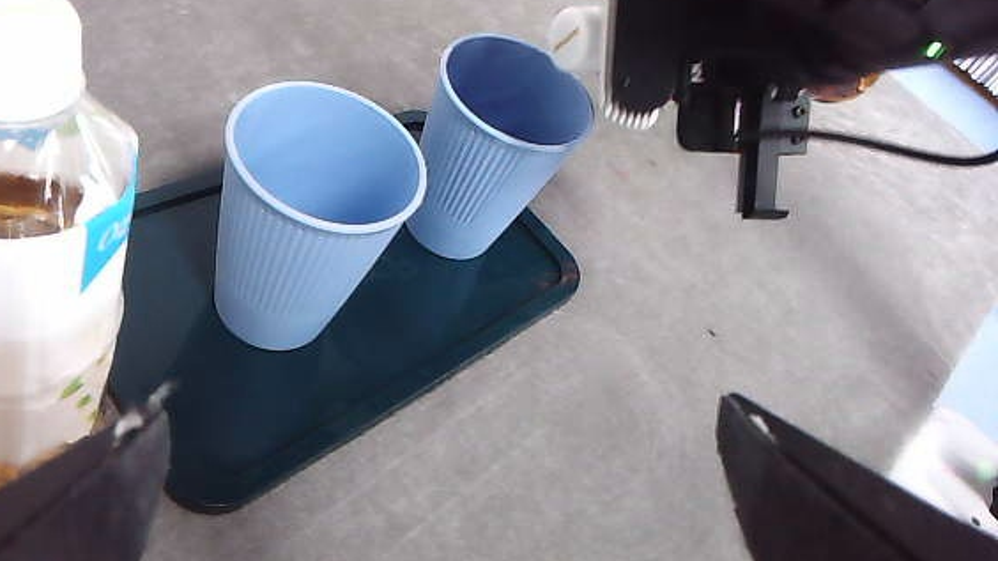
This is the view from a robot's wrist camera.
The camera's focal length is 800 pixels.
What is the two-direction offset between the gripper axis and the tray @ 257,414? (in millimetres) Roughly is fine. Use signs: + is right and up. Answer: -86, -136
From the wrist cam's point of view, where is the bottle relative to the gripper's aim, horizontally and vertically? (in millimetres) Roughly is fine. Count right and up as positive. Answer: -104, 17
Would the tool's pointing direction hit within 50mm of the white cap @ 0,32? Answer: no
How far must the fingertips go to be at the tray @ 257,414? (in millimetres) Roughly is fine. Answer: 262
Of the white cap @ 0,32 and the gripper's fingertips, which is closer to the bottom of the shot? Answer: the gripper's fingertips
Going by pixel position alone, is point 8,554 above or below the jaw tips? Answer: below
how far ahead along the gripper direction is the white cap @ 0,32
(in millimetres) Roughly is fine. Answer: 71
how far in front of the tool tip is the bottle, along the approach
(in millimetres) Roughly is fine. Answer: 75
